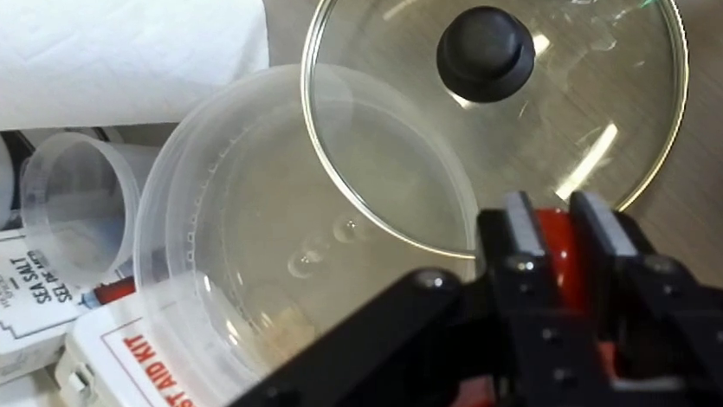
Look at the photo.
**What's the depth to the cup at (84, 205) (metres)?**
0.571 metres from the camera.

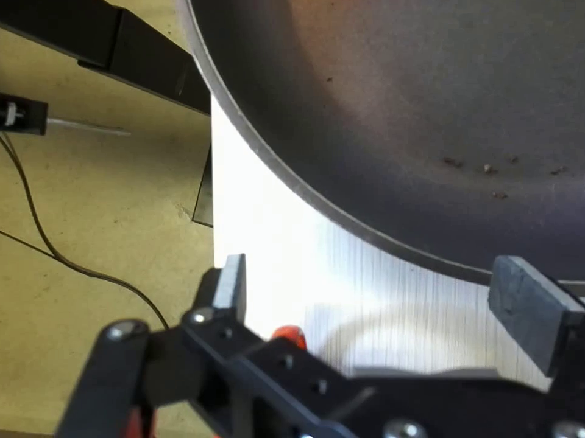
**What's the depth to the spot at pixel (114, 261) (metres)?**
1.379 metres from the camera.

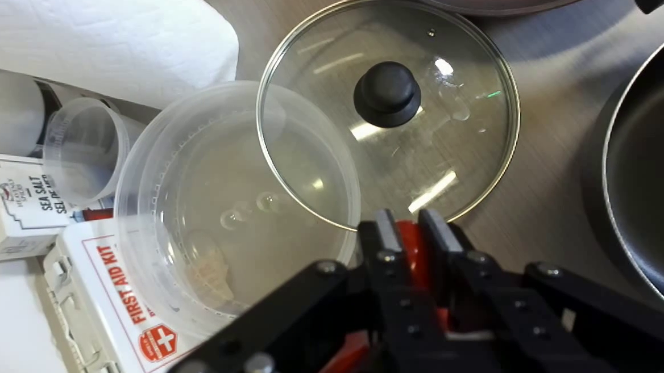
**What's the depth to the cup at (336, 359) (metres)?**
0.114 metres from the camera.

